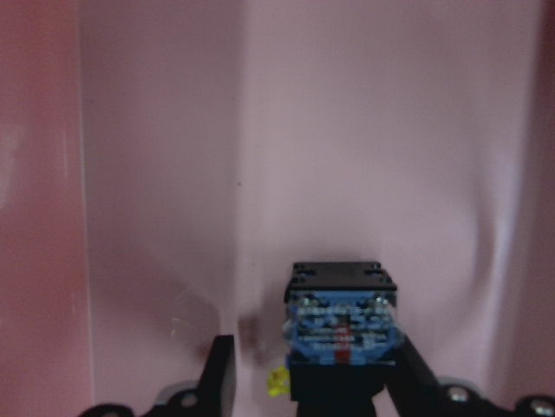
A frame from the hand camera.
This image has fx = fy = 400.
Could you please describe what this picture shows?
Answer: The picture shows a blurry, close view of a pale pink surface with reddish sides, with a black and blue device, a small yellow piece and dark gripper parts near the bottom.
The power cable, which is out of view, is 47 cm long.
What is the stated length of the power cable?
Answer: 47 cm.
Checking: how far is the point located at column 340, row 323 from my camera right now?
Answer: The point located at column 340, row 323 sits about 12.0 cm away.
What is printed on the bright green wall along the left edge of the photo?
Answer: The surface along the left edge is reddish pink rather than bright green, and no printing is visible on it.
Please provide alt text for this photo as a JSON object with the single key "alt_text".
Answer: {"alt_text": "A black and blue device with a small yellow piece beside it, seen against a pale pink surface with dark gripper parts along the bottom edge."}
